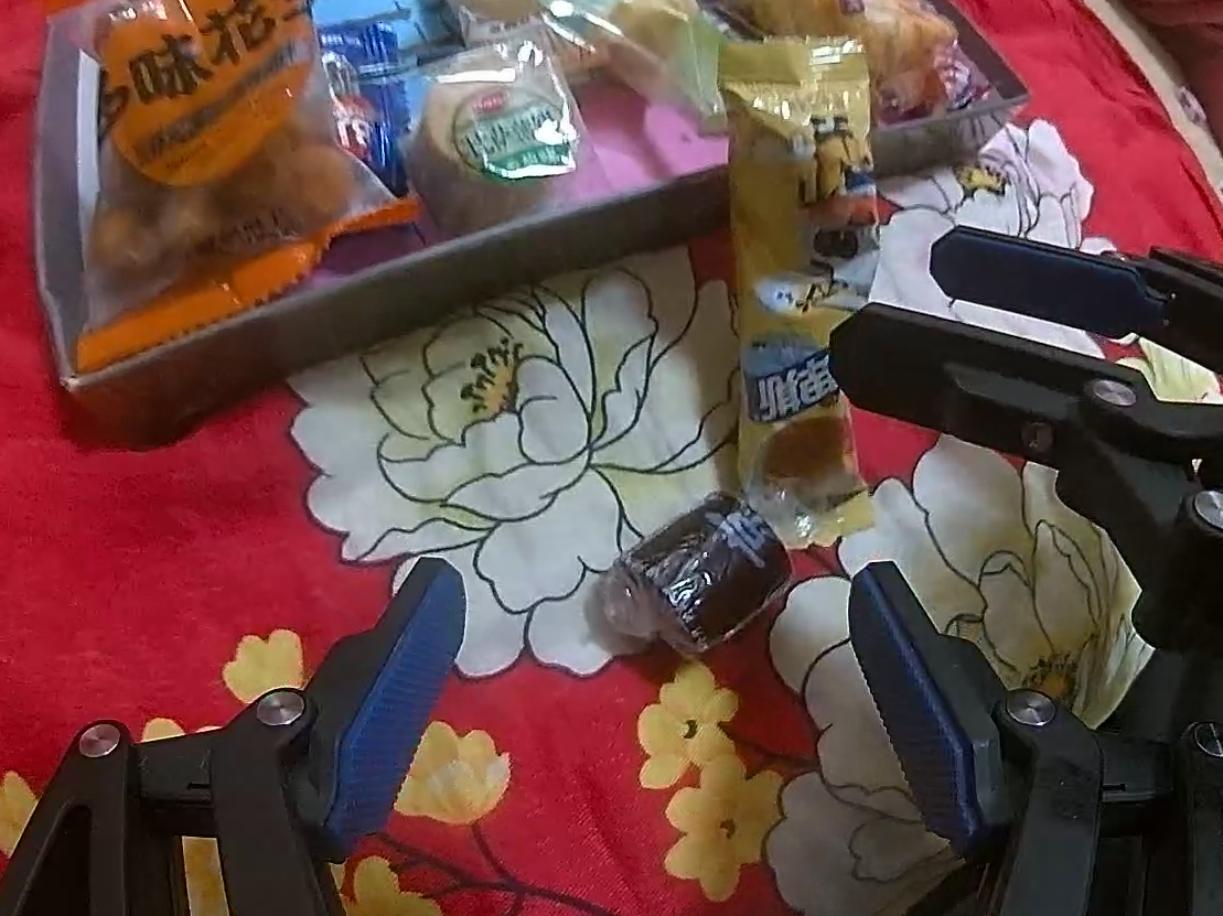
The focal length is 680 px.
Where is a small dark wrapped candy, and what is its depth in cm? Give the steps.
Pixel: (699, 579)
Endpoints: (616, 636), (772, 531)
Apparent size = sqrt((772 - 616)^2 + (636 - 531)^2) = 188 px
Physical size ≈ 3.8 cm
Depth = focal length * physical size / apparent size = 680 * 3.8 / 188 = 13.7 cm
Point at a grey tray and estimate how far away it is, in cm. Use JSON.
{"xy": [501, 255], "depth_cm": 12.9}
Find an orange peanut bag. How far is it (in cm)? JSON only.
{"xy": [207, 121], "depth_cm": 8.8}
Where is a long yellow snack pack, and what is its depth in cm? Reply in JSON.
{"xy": [800, 277], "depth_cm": 14.0}
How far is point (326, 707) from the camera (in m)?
0.073
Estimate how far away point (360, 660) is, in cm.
8.3
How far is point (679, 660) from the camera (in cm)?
13.4
